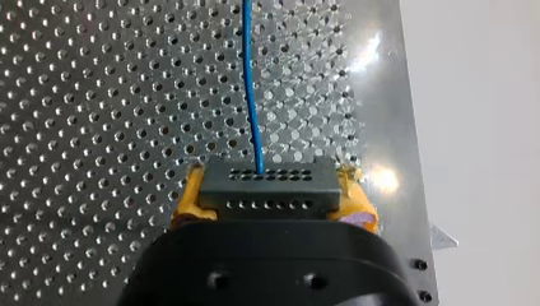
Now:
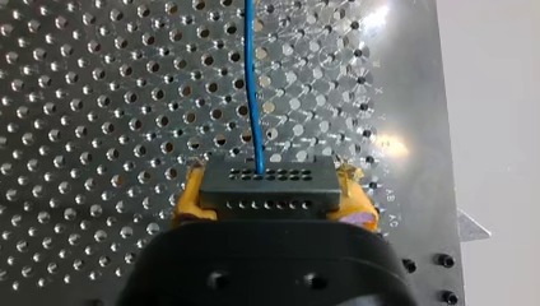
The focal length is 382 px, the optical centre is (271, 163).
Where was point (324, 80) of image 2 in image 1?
[318, 117]
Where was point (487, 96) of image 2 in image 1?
[450, 129]
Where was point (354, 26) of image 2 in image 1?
[341, 74]
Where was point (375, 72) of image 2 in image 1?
[359, 110]
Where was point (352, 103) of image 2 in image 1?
[341, 135]
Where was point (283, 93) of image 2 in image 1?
[285, 127]
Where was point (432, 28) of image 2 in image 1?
[403, 76]
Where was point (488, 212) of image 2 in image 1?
[455, 224]
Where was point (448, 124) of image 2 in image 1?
[419, 152]
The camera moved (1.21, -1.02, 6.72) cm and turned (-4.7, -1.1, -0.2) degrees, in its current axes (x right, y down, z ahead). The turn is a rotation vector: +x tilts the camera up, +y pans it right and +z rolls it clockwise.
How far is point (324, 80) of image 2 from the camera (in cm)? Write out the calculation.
Same point in image 1: (318, 117)
Lens distortion: small
With the camera's turn undone = (318, 117) rotated by (4.7, 1.1, 0.2) degrees = (326, 85)
Parallax in y = 85 - 80 = 5 px, too small to triangulate
Depth ≈ 29.9 cm
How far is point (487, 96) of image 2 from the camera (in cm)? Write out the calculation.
Same point in image 1: (450, 129)
Lens distortion: small
With the camera's turn undone = (450, 129) rotated by (4.7, 1.1, 0.2) degrees = (461, 97)
Parallax in x = 461 - 487 = -26 px
Pixels from centre = 461 - 271 = 190 px
Depth = (focal length × move right - pixels from centre × move ahead) / parallax = (382 × 1.21 - 190 × 6.72) / (-26) = (462.22 - 1276.8) / (-26) = -814.58 / (-26) = 31.3 cm
